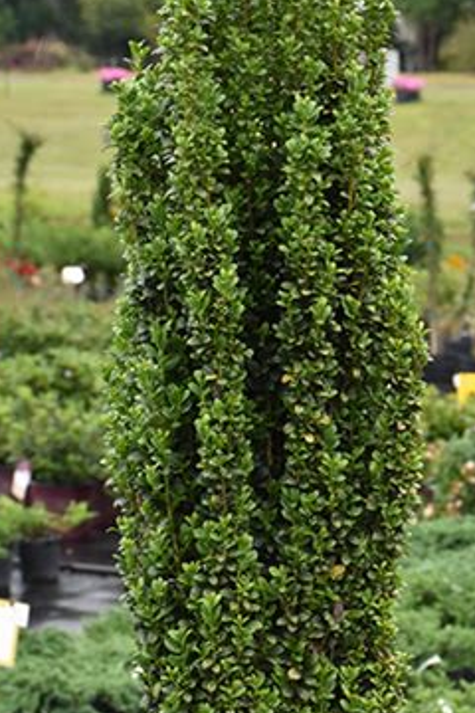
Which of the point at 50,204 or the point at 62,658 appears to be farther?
the point at 50,204

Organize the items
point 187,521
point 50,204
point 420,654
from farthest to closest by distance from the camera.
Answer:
point 50,204 → point 420,654 → point 187,521

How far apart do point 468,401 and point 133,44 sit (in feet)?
20.0

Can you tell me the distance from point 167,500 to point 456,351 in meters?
10.2

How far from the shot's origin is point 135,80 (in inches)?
128

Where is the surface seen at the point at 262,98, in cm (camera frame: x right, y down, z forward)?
(4, -42, 324)

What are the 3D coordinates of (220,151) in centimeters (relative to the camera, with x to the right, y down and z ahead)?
(-3, -32, 311)

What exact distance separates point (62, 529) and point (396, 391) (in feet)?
17.5

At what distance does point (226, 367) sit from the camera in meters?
3.11

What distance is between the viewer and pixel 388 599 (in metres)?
3.28

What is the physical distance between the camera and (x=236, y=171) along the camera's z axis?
10.7 feet

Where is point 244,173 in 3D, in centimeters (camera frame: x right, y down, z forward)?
(1, -29, 323)

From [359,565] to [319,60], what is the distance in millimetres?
808

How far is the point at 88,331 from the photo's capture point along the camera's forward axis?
11.3 meters

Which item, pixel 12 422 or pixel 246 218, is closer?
pixel 246 218

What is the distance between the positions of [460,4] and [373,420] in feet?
86.7

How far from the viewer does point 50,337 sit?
11.2 metres

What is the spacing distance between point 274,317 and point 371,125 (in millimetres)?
350

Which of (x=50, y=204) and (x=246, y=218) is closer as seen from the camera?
(x=246, y=218)

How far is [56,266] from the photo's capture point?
1572 cm

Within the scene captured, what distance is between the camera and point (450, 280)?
1476 cm

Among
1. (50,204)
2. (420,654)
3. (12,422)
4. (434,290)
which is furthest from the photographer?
(50,204)

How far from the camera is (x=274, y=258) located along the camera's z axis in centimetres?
326
